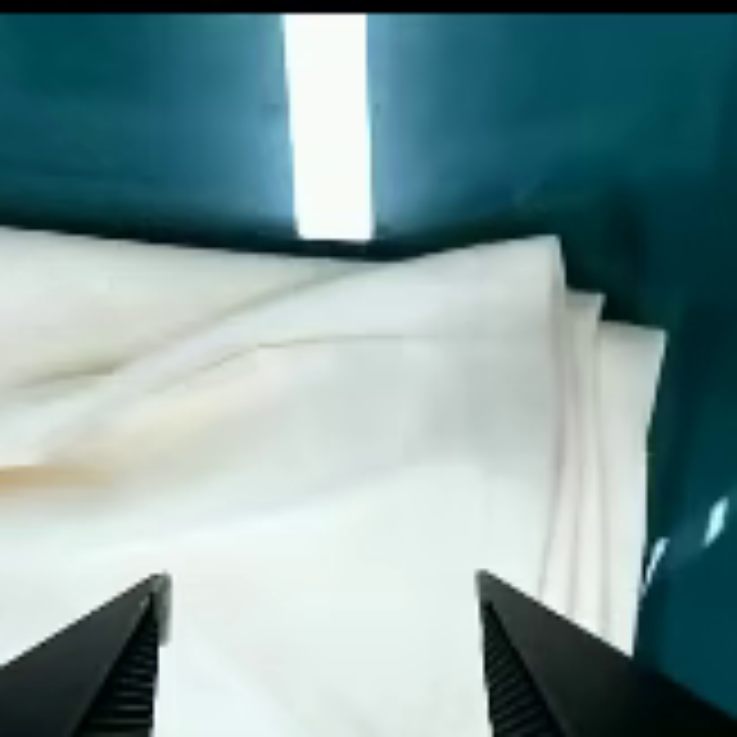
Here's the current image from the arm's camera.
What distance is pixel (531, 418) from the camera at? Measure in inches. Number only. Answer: 9.1
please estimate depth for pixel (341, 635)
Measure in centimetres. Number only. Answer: 27.3
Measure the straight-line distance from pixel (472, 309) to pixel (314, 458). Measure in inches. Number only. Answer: 2.2
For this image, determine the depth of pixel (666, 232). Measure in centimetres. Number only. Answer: 21.8
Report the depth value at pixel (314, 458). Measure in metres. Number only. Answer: 0.253
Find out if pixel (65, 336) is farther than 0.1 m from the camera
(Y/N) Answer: Y
